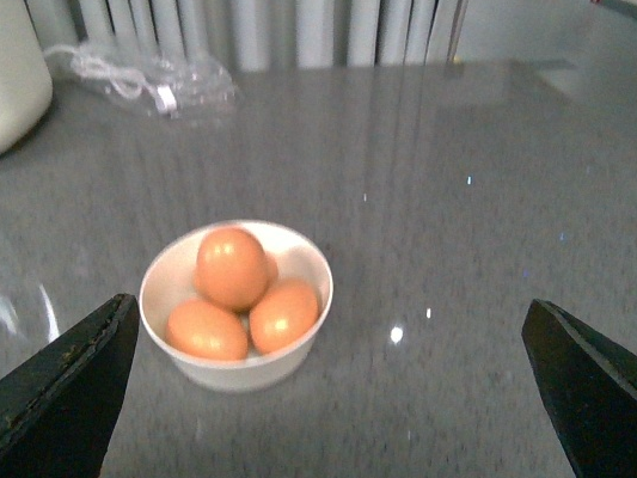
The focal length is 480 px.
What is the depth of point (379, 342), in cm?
32.1
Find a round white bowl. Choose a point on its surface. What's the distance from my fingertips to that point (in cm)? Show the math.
Where the fingertips would meet: at (322, 312), depth ~ 10.0 cm
Round white bowl: at (166, 286), depth ~ 31.4 cm
Ahead = object depth - fingertip depth = 31.4 - 10.0 = 21.4 cm
Right of the fingertips ~ -8.6 cm
Down from the fingertips ~ 3.1 cm
Total distance = sqrt(ahead**2 + right**2 + down**2) = sqrt(21.4**2 + (-8.6)**2 + 3.1**2) = 23.3 cm
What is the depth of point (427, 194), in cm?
46.0
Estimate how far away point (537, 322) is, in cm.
9.8
